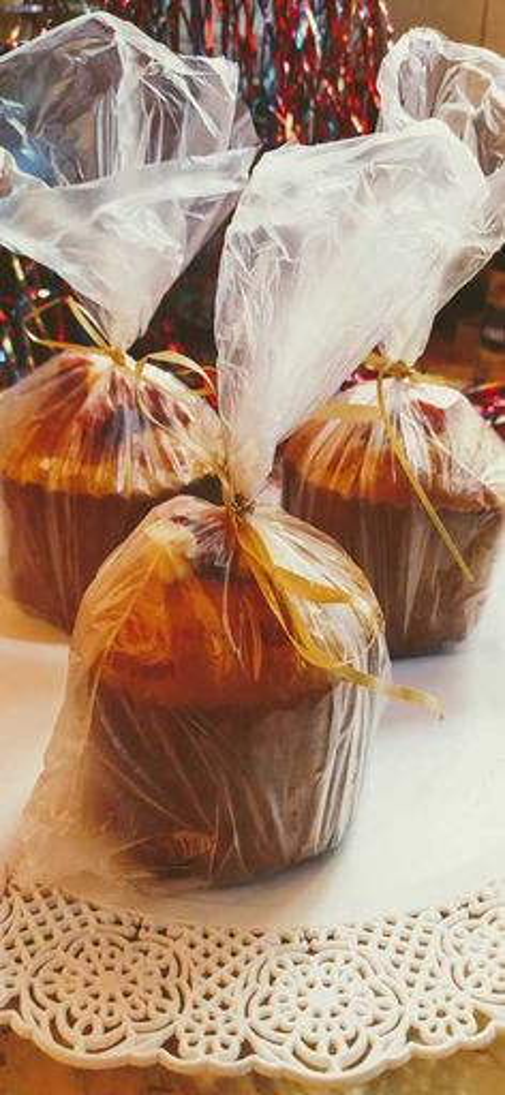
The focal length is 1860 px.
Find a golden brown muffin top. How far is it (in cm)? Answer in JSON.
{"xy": [206, 617], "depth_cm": 49.7}
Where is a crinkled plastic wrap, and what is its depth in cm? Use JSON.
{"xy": [242, 578], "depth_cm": 50.7}
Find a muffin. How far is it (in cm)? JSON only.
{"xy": [202, 717], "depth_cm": 48.7}
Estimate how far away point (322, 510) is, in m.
0.618
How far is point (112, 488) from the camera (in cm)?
60.9
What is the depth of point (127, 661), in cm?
49.6
